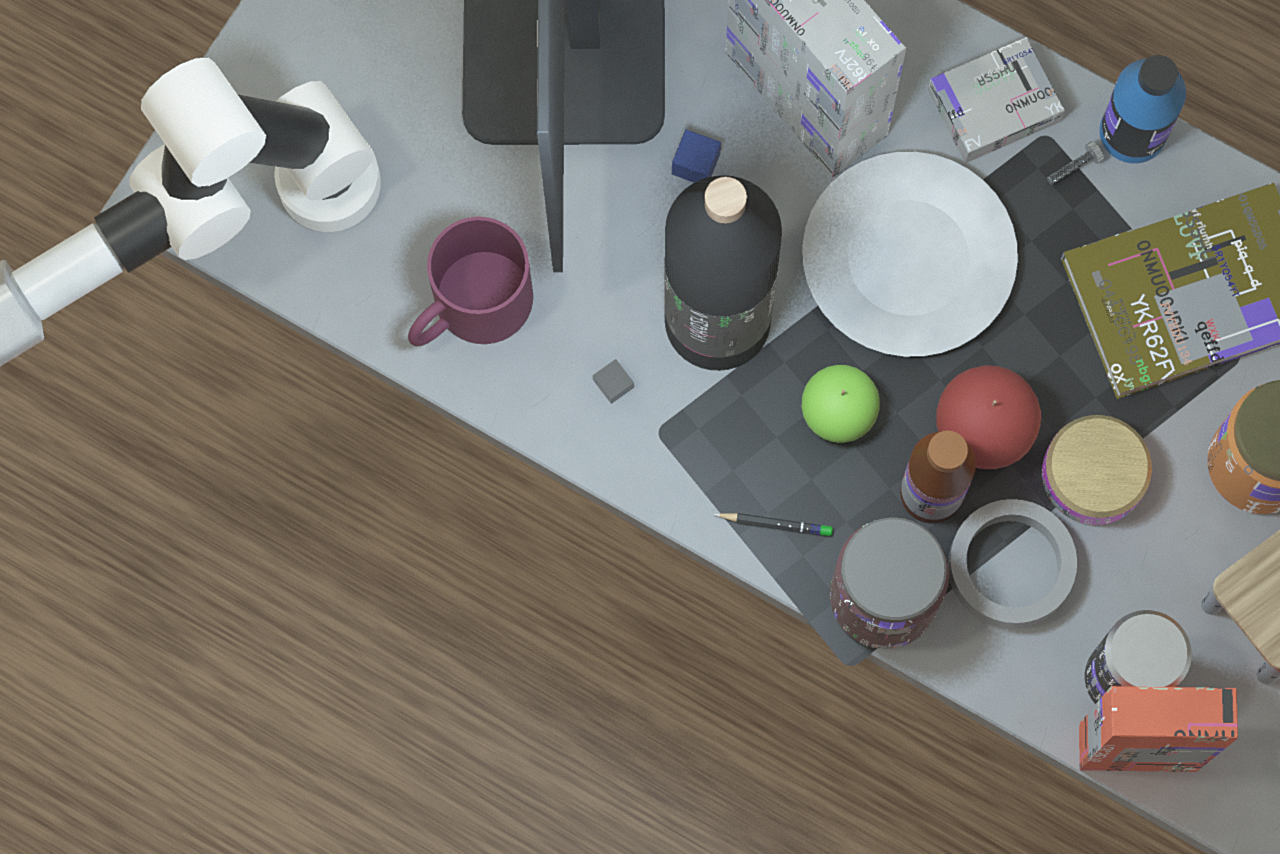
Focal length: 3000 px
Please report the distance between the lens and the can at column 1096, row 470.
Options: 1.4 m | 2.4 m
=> 2.4 m
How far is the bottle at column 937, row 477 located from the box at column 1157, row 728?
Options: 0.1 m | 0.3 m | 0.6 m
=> 0.3 m
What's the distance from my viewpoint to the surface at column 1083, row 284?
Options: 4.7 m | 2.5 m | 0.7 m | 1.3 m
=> 2.5 m
